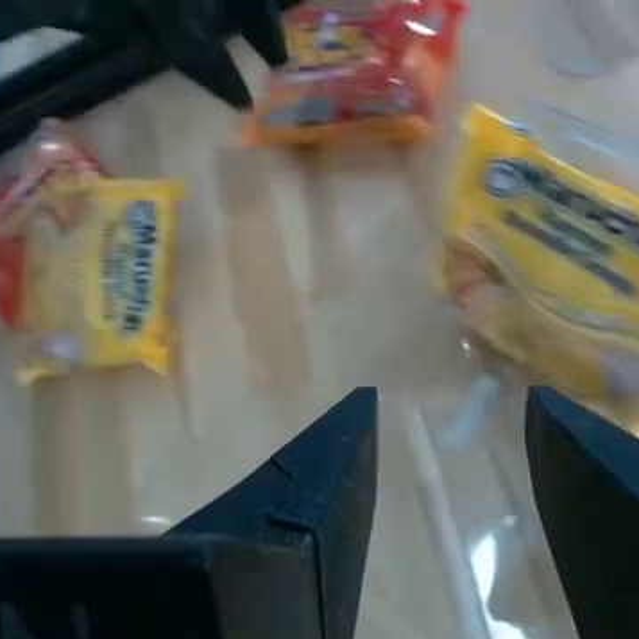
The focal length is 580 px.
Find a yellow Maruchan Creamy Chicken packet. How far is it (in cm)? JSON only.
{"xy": [101, 233], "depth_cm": 38.3}
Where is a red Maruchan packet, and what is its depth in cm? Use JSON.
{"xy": [360, 83], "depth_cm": 37.6}
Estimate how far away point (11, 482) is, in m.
0.393
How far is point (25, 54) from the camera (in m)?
0.579
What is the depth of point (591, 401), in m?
0.267
